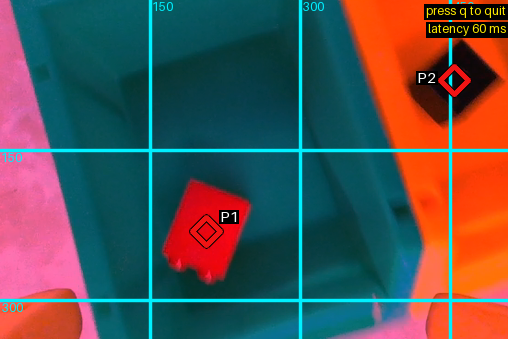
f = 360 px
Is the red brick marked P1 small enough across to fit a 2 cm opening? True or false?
False.

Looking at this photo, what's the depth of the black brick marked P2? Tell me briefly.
Estimated at 18.5 cm.

